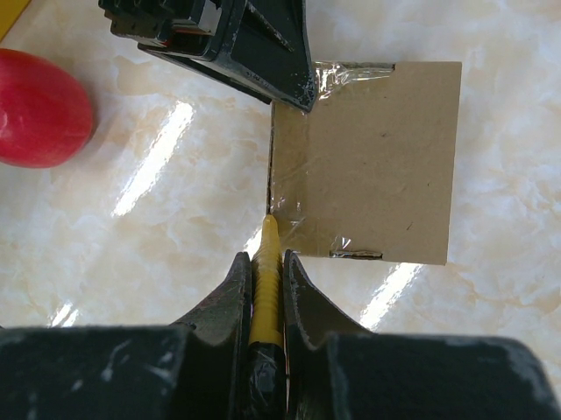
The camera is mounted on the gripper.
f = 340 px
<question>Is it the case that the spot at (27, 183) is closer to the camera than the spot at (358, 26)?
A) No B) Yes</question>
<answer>A)</answer>
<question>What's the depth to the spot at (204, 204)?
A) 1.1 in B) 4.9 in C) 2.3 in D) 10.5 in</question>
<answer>D)</answer>
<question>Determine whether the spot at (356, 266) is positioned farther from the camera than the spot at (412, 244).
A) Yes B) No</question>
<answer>A)</answer>
